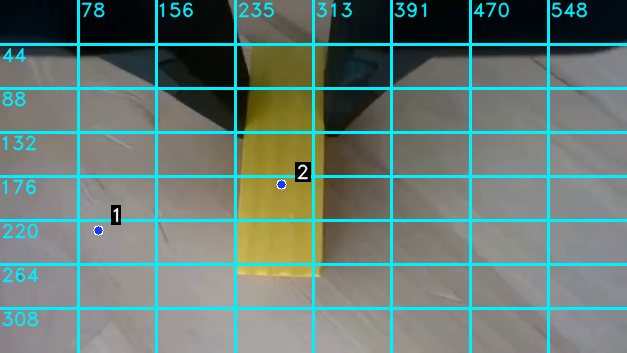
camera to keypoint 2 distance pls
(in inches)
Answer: 3.4
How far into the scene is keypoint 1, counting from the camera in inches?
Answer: 3.7
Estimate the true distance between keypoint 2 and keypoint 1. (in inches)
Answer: 2.3
